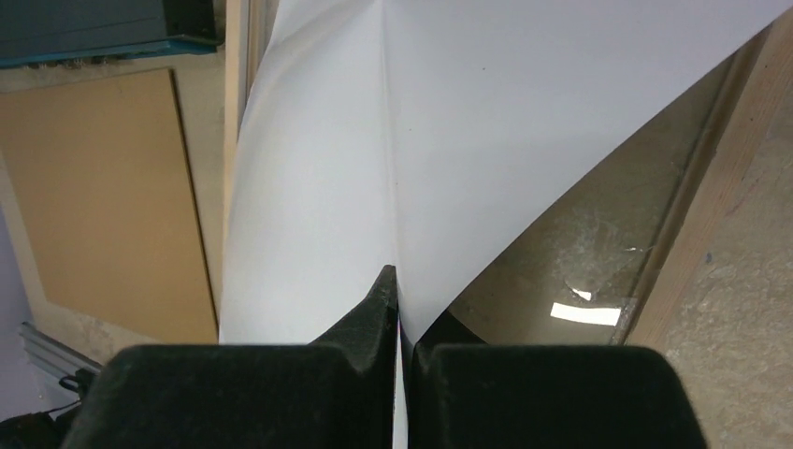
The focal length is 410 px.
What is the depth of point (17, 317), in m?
0.701
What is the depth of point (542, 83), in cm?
21.2
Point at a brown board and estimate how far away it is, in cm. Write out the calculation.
Position in the image: (92, 147)
Opposite edges: (81, 83), (124, 326)
Size in pixels = sqrt((124 - 81)^2 + (326 - 83)^2) = 247 px
True size ≈ 30.3 cm
Distance from the camera = focal length * true size / size in pixels = 410 * 30.3 / 247 = 50.3 cm
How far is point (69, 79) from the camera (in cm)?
44.7
